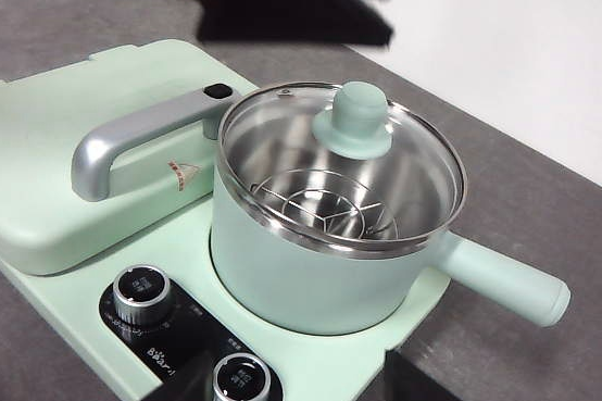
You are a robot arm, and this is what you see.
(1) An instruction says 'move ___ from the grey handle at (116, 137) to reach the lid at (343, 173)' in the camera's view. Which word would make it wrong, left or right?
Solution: left
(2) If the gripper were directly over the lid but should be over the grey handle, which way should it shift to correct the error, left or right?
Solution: left
